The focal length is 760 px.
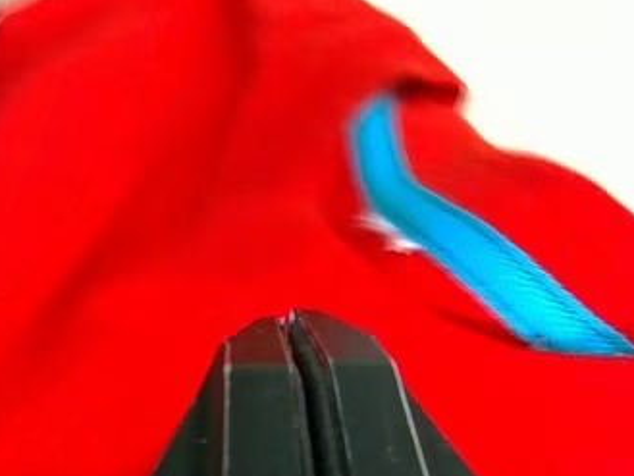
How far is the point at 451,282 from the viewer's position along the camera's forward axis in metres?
0.14

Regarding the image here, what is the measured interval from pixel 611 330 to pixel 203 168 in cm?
8.7

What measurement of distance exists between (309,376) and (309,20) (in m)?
0.13

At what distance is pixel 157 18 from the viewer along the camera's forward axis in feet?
0.59

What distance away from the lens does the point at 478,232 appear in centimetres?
15.0

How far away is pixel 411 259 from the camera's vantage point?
0.486 feet

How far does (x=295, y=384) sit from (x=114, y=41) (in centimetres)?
12.5

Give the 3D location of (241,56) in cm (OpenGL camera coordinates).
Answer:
(-1.8, 4.2, -17.9)

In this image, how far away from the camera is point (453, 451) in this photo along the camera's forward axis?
0.07 meters

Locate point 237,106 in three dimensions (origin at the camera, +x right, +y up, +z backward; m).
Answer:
(-0.018, 0.029, -0.172)

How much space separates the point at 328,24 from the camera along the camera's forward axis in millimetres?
184

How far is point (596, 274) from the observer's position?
147 mm

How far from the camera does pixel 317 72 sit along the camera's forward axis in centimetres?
17.3

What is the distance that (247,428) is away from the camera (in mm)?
64

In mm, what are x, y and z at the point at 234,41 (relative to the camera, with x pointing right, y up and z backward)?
(-20, 46, -182)
